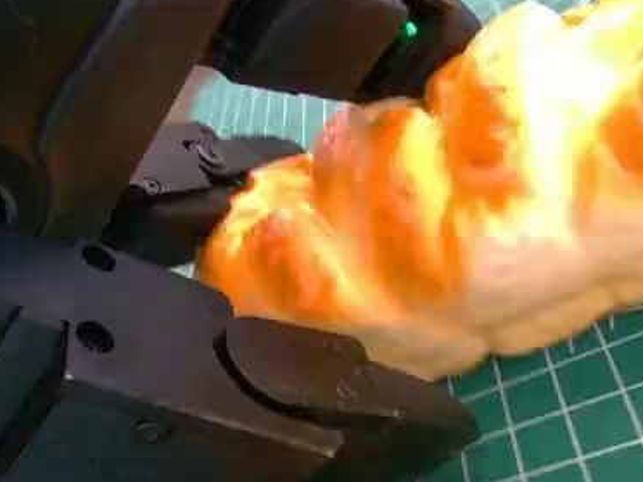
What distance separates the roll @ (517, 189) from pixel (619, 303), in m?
Close to 0.030 metres.

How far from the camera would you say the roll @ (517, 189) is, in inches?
Maybe 4.2 inches.

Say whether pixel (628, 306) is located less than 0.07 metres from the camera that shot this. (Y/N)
N

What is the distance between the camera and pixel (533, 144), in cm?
Its depth is about 10.8 centimetres.

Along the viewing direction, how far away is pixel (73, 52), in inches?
2.5 inches from the camera.

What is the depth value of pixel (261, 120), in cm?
I'd say 27.8 centimetres.

